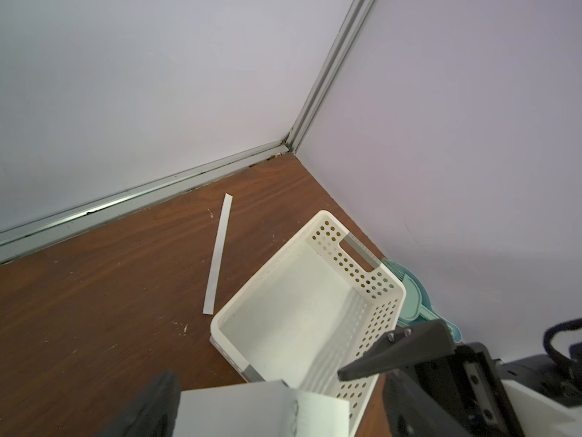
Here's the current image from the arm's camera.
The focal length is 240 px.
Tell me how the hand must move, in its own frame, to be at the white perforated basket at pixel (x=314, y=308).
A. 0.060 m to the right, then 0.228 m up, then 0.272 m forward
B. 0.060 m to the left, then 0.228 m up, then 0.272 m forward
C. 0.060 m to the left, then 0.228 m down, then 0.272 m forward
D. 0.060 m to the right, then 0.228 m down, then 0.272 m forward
D
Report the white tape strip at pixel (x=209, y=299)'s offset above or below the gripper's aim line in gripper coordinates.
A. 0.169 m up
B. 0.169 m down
B
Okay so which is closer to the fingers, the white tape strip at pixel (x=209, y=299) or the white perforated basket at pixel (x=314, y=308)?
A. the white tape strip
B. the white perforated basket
A
